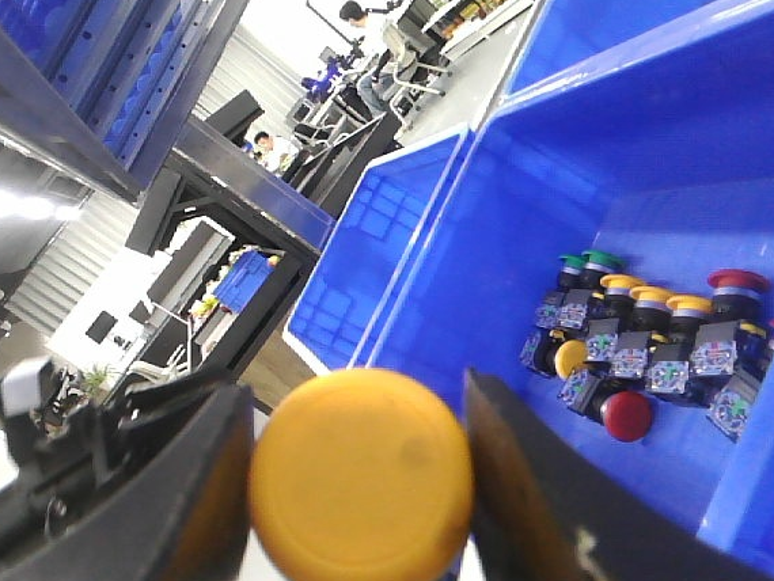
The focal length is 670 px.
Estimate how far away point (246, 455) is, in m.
0.109
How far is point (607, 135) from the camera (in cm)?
57.1
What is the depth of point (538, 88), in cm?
58.8
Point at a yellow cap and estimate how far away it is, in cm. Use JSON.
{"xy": [363, 492], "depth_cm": 10.5}
